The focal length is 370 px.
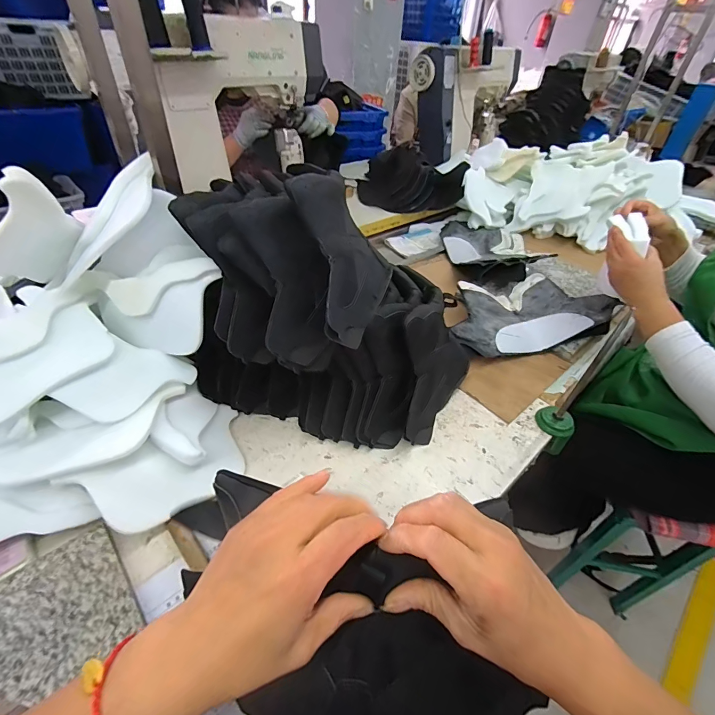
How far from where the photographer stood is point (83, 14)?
507 mm

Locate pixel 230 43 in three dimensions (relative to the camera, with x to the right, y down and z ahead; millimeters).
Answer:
(-301, -743, 884)

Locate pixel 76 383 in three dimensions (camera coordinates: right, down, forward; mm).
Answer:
(-355, 33, 471)

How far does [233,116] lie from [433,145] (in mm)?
800

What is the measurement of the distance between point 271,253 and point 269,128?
89.3 centimetres

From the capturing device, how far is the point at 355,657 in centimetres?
25.1

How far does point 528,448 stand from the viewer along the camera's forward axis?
0.60 meters

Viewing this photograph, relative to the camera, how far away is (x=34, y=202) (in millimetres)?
454

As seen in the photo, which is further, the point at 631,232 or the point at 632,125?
the point at 632,125

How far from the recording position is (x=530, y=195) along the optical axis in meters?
1.19

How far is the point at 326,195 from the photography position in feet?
1.60

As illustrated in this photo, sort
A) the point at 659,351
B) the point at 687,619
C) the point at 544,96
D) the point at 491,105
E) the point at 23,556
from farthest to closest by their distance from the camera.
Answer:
the point at 544,96 → the point at 491,105 → the point at 687,619 → the point at 659,351 → the point at 23,556

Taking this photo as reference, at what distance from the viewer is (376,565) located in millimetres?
236

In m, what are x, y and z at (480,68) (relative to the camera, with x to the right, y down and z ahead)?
(0.468, -1.102, 1.422)

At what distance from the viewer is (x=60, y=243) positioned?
0.53m

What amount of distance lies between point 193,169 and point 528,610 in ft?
3.76

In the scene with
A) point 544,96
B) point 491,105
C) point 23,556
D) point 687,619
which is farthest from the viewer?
point 544,96

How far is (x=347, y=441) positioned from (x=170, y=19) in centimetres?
94.6

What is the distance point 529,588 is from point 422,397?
38.9 cm

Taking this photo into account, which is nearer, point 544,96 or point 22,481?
point 22,481

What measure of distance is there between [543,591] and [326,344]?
392 millimetres

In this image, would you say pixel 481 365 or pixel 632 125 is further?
pixel 632 125

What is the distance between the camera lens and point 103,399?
0.48 meters
